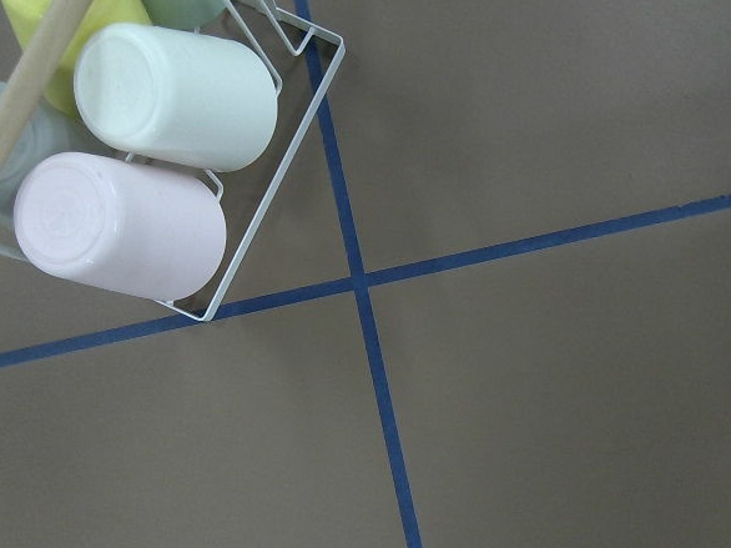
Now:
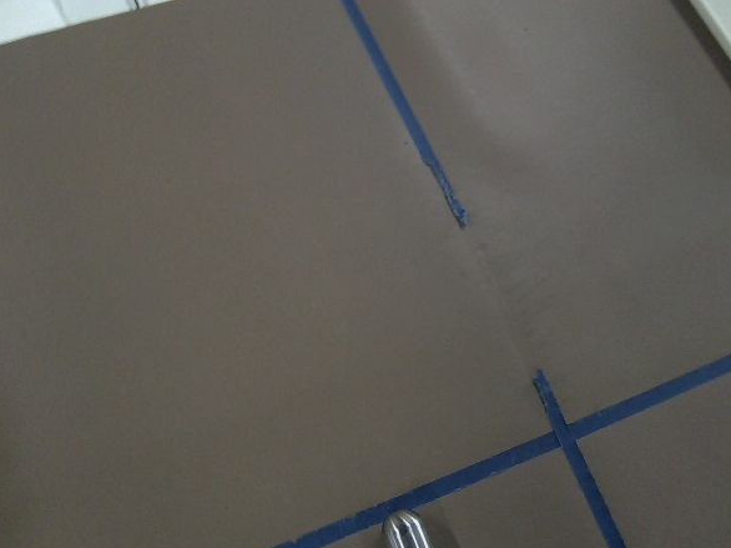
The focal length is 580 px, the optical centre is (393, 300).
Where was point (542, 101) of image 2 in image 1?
out of view
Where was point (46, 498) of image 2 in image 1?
[494, 150]
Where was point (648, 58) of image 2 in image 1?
out of view
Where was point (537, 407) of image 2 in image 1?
out of view
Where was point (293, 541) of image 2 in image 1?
[679, 206]
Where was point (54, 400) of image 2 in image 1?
[497, 79]
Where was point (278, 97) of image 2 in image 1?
out of view
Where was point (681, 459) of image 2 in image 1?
out of view
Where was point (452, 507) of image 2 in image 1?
out of view
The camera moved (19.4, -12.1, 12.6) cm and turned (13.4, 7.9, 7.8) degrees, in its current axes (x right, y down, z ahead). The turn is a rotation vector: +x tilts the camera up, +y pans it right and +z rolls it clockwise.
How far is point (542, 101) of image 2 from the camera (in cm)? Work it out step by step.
In image 1: out of view, so can't triangulate
Depth: about 42.2 cm
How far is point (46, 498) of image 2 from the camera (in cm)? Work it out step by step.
In image 1: (494, 150)
Lens distortion: small
Corrected for the turn = (494, 150) rotated by (-13.4, -7.9, -7.8) degrees = (400, 283)
Parallax in x = 400 - 46 = 354 px
Pixels from centre = 400 - 393 = 7 px
Depth = (focal length * move right - pixels from centre * move ahead) / parallax = (580 * 19.4 - 7 * 12.6) / 354 = (11252 - 88.2) / 354 = 11163.8 / 354 = 31.5 cm
